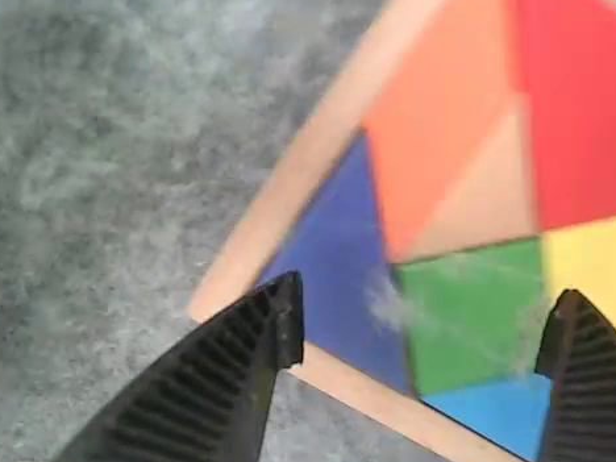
Prompt: At what distance from the camera does the square wooden tray near (346,108) appear?
Response: Its depth is about 14.1 cm.

Prompt: At what distance from the camera does the spot at pixel (36,334) appear?
Response: Its depth is about 15.6 cm.

Prompt: At what distance from the camera does the spot at pixel (574,385) appear?
Response: Its depth is about 9.5 cm.

Prompt: At what distance from the camera does the spot at pixel (63,120) appear?
Response: Its depth is about 14.1 cm.

Prompt: At what distance from the camera does the spot at pixel (327,67) appear?
Response: Its depth is about 13.9 cm.

Prompt: At what distance from the camera does the spot at pixel (67,402) appear?
Response: Its depth is about 16.2 cm.

